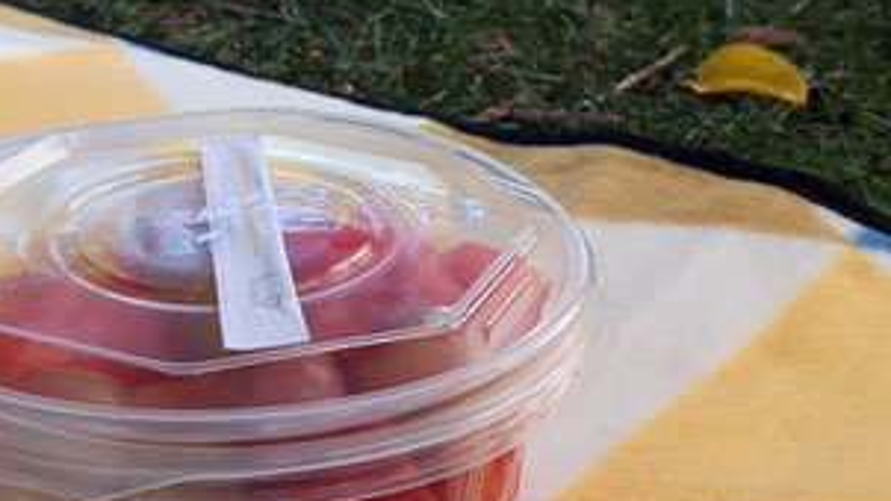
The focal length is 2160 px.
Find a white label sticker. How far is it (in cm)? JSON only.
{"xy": [249, 249], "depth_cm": 47.5}
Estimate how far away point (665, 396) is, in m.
0.554
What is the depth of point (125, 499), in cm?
42.6
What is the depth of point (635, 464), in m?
0.524
